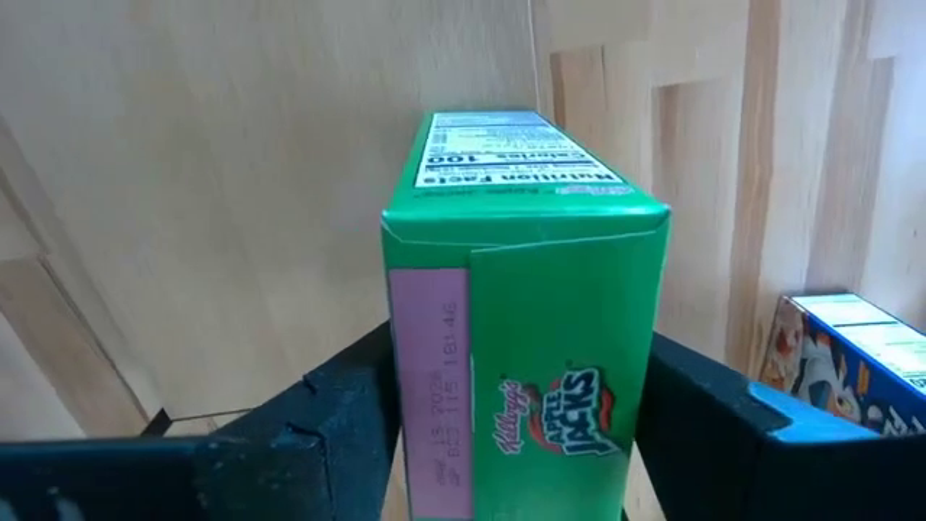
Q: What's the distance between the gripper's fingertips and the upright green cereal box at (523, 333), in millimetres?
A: The distance from the fingertips to the upright green cereal box at (523, 333) is 34 millimetres.
